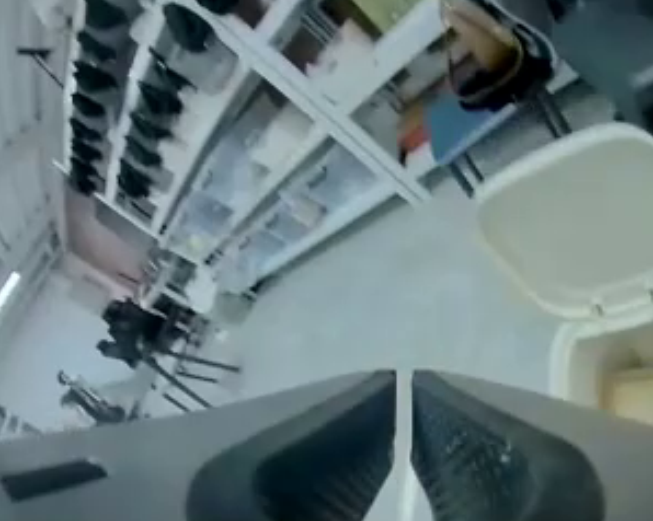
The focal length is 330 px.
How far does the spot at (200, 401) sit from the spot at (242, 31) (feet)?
7.1 feet
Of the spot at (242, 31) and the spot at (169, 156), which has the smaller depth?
The spot at (242, 31)
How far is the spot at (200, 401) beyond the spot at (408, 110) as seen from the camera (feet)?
2.1 feet
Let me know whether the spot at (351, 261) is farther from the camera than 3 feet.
Yep
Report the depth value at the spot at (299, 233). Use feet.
6.9 feet
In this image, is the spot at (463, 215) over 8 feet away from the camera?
Nope
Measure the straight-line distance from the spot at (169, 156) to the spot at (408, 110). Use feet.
4.6 feet
